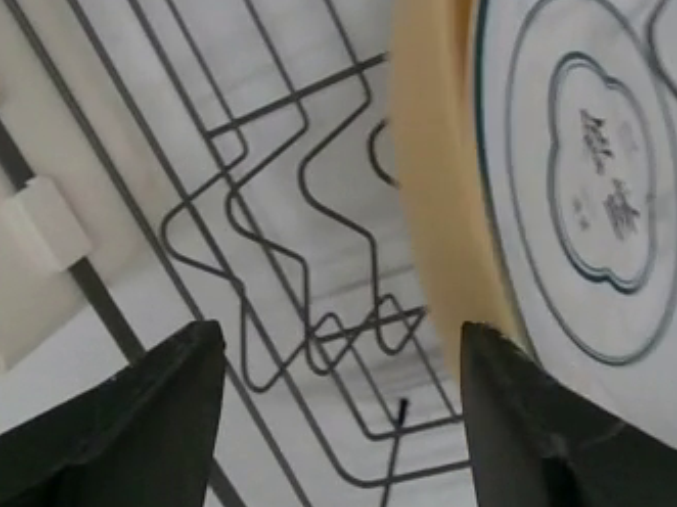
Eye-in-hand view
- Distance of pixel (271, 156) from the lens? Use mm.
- 324 mm.
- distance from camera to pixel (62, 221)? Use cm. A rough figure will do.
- 28 cm.
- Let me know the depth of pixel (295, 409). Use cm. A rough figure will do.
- 43 cm.
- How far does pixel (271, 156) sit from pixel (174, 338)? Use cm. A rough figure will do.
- 20 cm.
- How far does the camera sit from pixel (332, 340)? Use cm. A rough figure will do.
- 40 cm.
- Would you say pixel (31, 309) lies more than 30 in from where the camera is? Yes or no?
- No.
